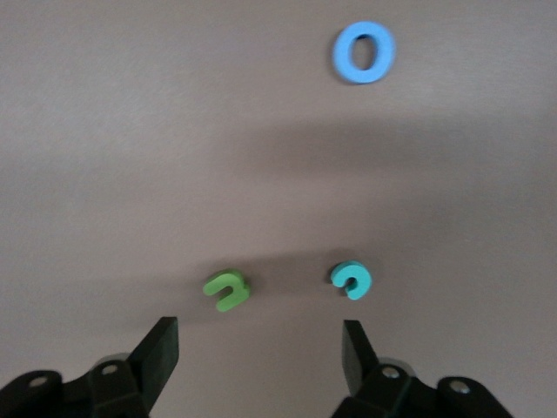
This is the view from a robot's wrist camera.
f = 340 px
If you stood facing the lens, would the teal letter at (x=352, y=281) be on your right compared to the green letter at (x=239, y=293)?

no

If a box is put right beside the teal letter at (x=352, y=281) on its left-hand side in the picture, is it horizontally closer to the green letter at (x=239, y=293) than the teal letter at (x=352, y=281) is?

yes

